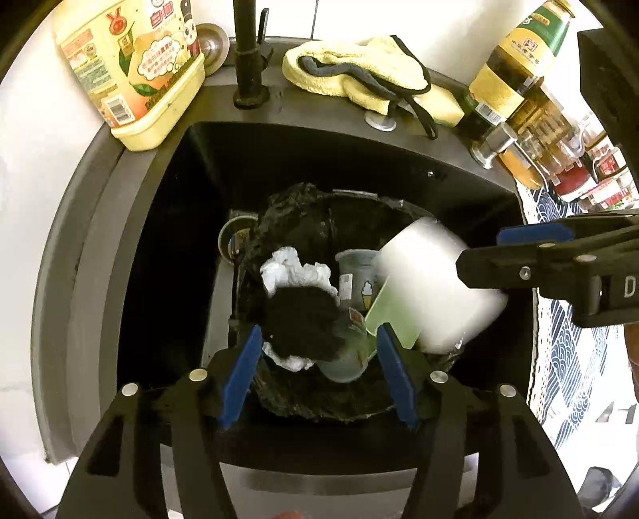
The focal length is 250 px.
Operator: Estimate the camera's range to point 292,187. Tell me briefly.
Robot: About 252 millimetres.
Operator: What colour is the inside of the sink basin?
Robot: The inside of the sink basin is black.
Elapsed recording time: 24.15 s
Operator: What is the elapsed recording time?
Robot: 24.15 seconds
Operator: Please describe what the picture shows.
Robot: The picture shows a kitchen sink holding a dark plastic bag with cups and crumpled white material in it, with bottles and a folded cloth around the rim and black gripper jaws in the foreground.
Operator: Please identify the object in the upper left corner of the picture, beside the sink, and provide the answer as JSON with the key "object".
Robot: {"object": "plastic container with a printed label"}
